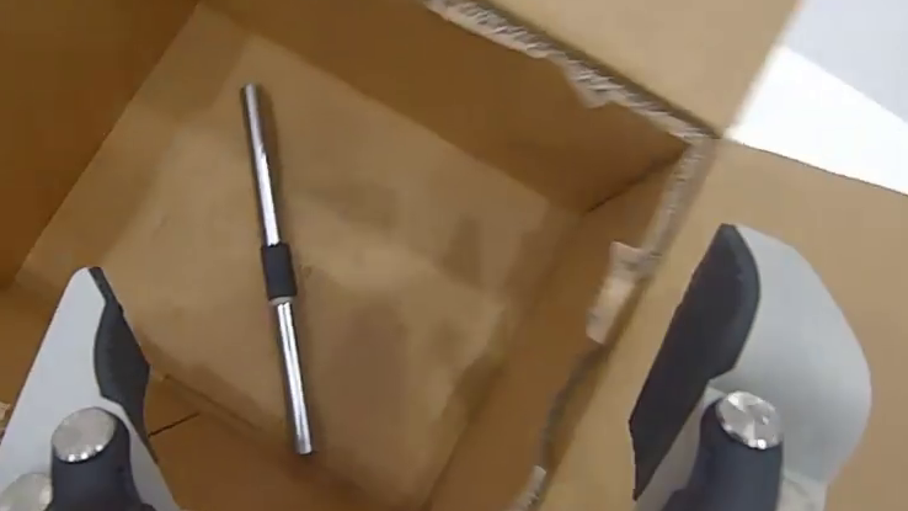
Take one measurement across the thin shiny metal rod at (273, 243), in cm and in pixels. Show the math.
Physical size ~ 22.0 cm
Endpoints: (249, 83), (306, 455)
Apparent size = sqrt((306 - 249)**2 + (455 - 83)**2) = 376 px
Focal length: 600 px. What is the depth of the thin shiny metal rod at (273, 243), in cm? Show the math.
Depth = focal length * physical size / apparent size = 600 * 22.0 / 376 = 35.1 cm
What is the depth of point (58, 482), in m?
0.075
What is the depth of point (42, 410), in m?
0.087
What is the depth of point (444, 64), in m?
0.282
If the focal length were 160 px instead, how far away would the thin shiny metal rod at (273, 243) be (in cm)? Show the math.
Depth = focal length * physical size / apparent size = 160 * 22.0 / 376 = 9.4 cm
